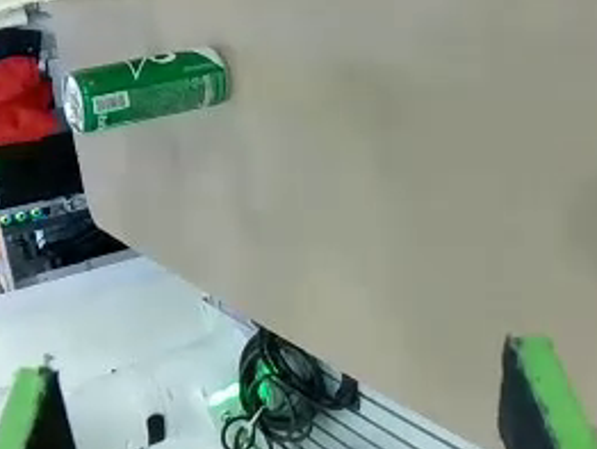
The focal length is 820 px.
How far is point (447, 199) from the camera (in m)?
0.48
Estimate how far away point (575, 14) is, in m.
0.37
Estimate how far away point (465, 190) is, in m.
0.46
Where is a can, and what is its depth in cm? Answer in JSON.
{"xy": [146, 87], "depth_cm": 64.5}
